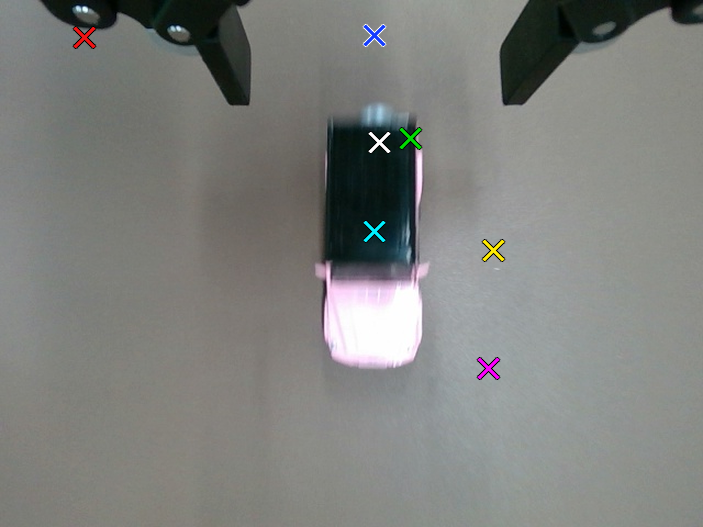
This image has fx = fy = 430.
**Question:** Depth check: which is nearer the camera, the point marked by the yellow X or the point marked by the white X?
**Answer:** The point marked by the white X sits closer.

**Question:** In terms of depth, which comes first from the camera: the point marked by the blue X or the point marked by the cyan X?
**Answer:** The closer one is the point marked by the cyan X.

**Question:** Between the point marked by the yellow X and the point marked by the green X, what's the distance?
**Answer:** About 89 millimeters.

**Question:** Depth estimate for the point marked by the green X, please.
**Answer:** The camera is 193 millimeters from the point marked by the green X.

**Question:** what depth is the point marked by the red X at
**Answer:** Looks like 278 millimeters.

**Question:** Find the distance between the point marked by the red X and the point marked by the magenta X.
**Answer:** I get 329 millimeters.

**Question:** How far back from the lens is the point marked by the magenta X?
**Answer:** It's 237 millimeters away.

